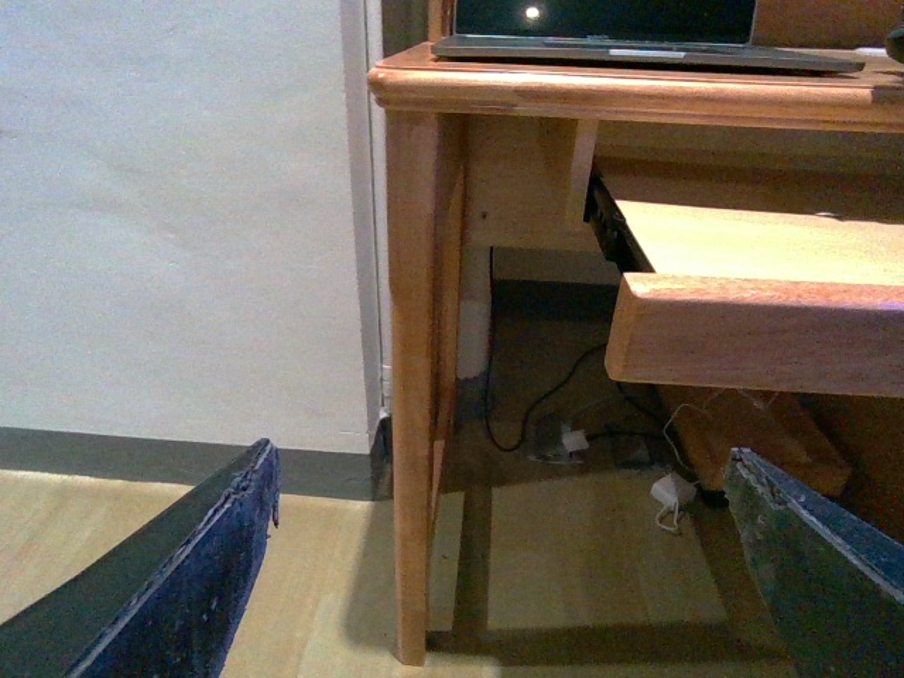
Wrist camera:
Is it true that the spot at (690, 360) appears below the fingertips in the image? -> No.
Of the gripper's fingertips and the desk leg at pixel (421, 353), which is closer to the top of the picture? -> The desk leg at pixel (421, 353).
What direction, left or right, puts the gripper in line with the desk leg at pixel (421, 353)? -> Left.
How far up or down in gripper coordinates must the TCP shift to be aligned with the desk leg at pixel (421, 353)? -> Down by 18.7 cm.
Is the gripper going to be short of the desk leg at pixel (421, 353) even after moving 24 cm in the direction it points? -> Yes.
